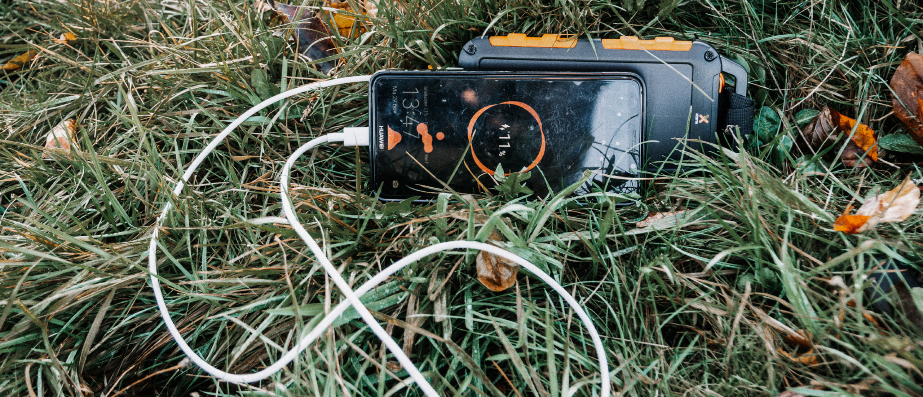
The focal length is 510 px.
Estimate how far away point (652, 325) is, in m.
0.25
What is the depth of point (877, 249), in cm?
23.7
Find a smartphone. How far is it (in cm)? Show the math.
Pixel: (504, 130)
Endpoints: (371, 134), (643, 128)
Apparent size = sqrt((643 - 371)^2 + (134 - 128)^2) = 272 px
Physical size ≈ 16.2 cm
Distance = focal length * physical size / apparent size = 510 * 16.2 / 272 = 30.4 cm
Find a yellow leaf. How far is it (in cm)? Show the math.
Pixel: (496, 270)
Endpoints: (488, 238), (504, 289)
Apparent size = sqrt((504 - 488)^2 + (289 - 238)^2) = 53 px
Physical size ≈ 2.6 cm
Distance = focal length * physical size / apparent size = 510 * 2.6 / 53 = 25.0 cm
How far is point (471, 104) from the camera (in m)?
0.30
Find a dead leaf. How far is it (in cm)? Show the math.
Pixel: (834, 134)
Endpoints: (808, 124), (877, 155)
Apparent size = sqrt((877 - 808)^2 + (155 - 124)^2) = 76 px
Physical size ≈ 4.4 cm
Distance = focal length * physical size / apparent size = 510 * 4.4 / 76 = 29.5 cm
